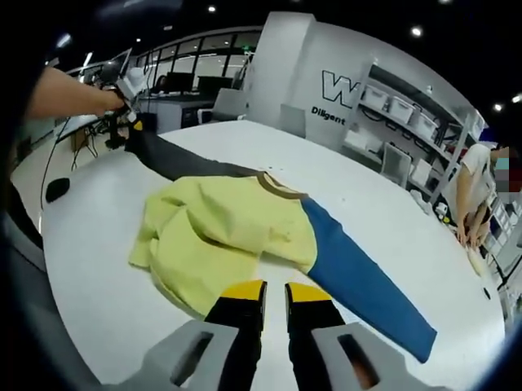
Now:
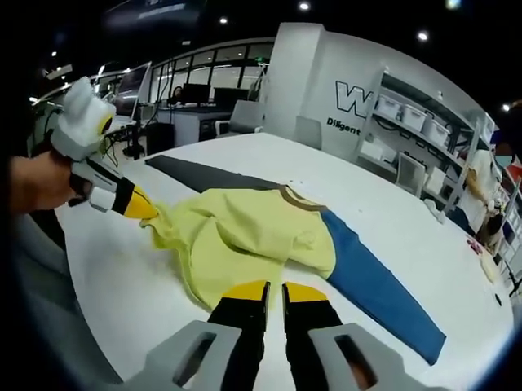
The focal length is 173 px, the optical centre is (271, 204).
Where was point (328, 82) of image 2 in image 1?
[314, 72]
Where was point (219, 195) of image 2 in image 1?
[192, 183]
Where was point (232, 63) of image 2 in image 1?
[217, 52]
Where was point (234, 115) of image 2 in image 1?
[217, 103]
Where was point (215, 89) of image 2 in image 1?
[200, 77]
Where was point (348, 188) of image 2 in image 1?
[331, 176]
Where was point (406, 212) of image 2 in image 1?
[392, 202]
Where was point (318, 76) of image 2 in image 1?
[304, 65]
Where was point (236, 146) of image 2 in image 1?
[215, 133]
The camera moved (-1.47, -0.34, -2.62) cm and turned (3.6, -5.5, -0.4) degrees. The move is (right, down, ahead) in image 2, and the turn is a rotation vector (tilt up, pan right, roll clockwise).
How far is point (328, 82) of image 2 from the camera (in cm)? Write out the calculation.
Same point in image 1: (314, 72)
Lens distortion: too large to triangulate
Depth by eye ≈ 197.3 cm
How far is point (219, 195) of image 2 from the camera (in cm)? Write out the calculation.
Same point in image 1: (192, 183)
Lens distortion: too large to triangulate
Depth by eye ≈ 36.7 cm
